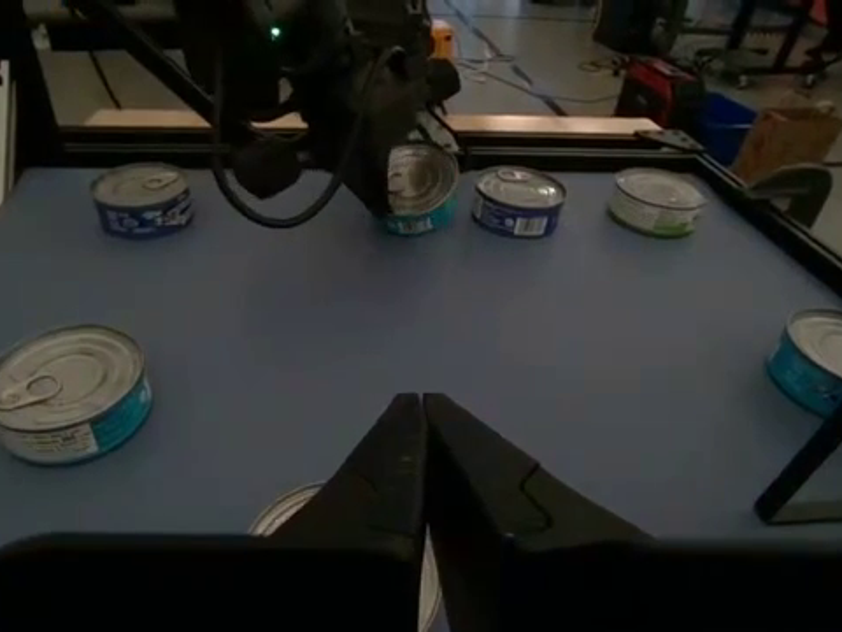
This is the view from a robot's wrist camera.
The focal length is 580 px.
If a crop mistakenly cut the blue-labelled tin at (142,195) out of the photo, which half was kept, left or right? Right.
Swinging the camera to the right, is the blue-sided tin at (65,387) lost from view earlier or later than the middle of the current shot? Earlier.
